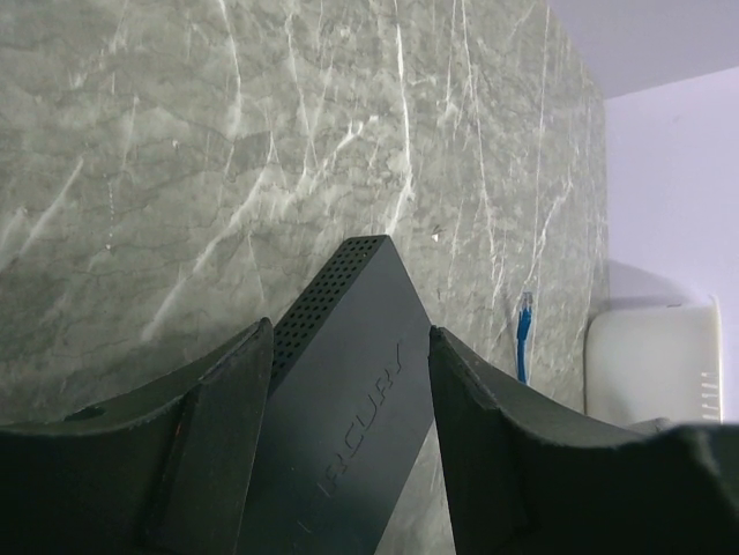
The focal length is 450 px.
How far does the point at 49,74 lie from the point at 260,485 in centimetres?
13.8

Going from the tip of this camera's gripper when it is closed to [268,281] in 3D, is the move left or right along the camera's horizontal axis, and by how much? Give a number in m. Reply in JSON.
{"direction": "left", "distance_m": 0.035}

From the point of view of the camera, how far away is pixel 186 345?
158 mm

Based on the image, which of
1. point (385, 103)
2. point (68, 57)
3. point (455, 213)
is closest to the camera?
point (68, 57)

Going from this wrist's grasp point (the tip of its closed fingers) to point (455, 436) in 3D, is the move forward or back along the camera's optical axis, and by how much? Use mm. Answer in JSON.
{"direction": "back", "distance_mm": 44}

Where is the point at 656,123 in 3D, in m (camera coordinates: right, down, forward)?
(0.487, -0.265, 0.754)

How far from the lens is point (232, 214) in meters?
0.174

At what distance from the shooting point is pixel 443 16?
1.029ft

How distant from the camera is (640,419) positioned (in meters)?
0.551

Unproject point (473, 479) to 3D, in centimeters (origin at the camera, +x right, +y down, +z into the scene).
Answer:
(2.1, 3.9, 8.8)

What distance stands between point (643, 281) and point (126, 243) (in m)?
0.829

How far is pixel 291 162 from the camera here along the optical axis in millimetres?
198

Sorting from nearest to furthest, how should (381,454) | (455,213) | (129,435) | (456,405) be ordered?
(129,435) < (456,405) < (381,454) < (455,213)

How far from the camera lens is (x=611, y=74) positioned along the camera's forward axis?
0.702 metres

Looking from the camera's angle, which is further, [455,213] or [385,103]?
[455,213]

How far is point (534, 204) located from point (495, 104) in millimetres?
119

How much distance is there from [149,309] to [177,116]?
0.067 metres

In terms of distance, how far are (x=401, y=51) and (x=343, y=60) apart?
6.0cm

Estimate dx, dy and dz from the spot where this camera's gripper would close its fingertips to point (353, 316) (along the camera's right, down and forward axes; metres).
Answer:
(0.000, -0.003, 0.039)

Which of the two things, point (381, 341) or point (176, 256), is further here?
point (381, 341)

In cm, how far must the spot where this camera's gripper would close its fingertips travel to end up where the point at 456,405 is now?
5.3

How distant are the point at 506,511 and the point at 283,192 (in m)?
0.157

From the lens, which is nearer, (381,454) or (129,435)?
(129,435)

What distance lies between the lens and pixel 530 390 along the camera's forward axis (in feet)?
0.305

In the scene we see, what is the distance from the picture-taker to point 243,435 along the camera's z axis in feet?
0.378

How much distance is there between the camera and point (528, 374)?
0.434 meters

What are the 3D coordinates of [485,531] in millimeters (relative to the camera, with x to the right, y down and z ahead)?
(21, 45, 80)
